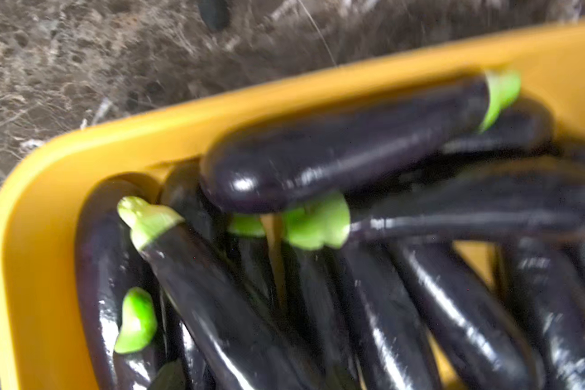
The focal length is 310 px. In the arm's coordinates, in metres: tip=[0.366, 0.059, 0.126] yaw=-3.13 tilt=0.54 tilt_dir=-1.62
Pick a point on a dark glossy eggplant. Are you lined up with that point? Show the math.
Dark glossy eggplant: at (386, 329)
Spot straight below the gripper: (247, 344)
Offset right in the picture ≈ 0.076 m
Offset up in the picture ≈ -0.007 m (measured in the arm's xy plane; from this camera angle, the point appears above the landing spot)
Picture right, in the arm's axes = (cos(yaw), sin(yaw)) = (cos(-3.13), sin(-3.13)) = (-1.000, -0.012)
Picture up, in the arm's axes = (-sin(yaw), cos(yaw)) = (0.012, -1.000)
Move = offset right × picture right + offset up × picture up = 0.076 × (-1.000, -0.012) + (-0.007) × (0.012, -1.000) = (-0.076, 0.006) m
Goal = tip + move = (0.366, 0.059) + (-0.076, 0.006) = (0.290, 0.065) m
Distance to move = √((-0.076)² + 0.006²) = 0.076 m
Lined up (within 0.02 m)? 0.076 ≥ 0.02, so no
